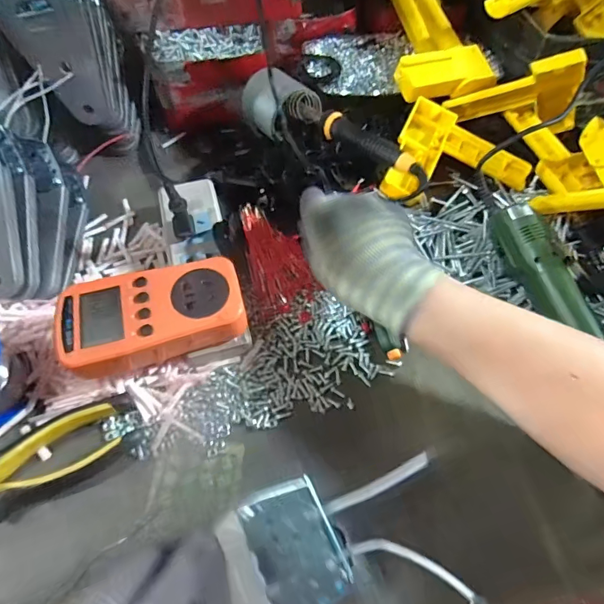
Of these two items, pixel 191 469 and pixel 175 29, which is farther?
pixel 175 29

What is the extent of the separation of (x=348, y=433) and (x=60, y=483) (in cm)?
20.4

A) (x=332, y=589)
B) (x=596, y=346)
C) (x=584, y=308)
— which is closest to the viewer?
(x=332, y=589)

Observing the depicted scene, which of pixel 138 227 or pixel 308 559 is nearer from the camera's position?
pixel 308 559

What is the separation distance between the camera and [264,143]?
0.474 m

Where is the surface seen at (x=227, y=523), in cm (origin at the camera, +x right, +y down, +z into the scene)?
(-4.2, 12.5, 25.3)

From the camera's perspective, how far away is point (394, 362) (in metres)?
0.361

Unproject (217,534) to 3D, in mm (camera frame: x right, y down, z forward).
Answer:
(-46, 130, 249)

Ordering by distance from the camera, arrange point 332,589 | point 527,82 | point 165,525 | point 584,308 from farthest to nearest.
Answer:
point 527,82 → point 584,308 → point 165,525 → point 332,589

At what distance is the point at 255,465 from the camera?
12.67 inches

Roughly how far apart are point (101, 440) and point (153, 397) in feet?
0.153

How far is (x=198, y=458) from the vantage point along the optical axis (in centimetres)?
32.0

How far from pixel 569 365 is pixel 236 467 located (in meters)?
0.235

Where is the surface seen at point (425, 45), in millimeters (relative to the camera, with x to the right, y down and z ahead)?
(145, -299, 471)

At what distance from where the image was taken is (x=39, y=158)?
0.374 meters

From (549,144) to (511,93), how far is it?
69mm

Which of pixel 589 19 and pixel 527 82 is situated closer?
pixel 527 82

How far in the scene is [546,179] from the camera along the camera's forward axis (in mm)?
427

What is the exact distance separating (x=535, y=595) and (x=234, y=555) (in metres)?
0.205

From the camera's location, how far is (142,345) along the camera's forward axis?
0.965 feet

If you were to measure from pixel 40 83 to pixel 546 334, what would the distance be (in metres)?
0.434

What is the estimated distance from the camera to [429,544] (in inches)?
12.04

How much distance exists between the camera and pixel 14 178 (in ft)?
1.097
